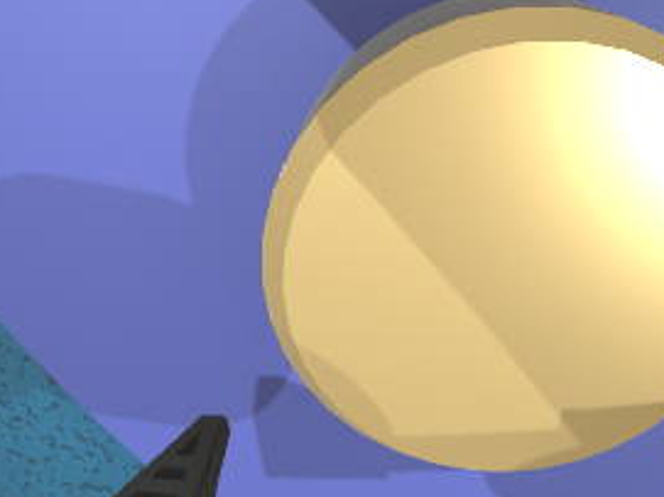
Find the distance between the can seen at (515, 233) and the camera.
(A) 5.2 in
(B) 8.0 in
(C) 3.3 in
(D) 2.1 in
(C) 3.3 in
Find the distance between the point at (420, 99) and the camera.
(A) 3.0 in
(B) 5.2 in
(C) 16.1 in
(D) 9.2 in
(A) 3.0 in
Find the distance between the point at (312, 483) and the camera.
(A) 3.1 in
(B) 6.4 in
(B) 6.4 in
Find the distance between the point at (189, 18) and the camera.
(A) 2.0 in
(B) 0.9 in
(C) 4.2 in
(C) 4.2 in
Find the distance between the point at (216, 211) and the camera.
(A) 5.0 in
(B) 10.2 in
(A) 5.0 in
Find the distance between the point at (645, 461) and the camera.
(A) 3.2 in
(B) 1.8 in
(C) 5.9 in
(C) 5.9 in
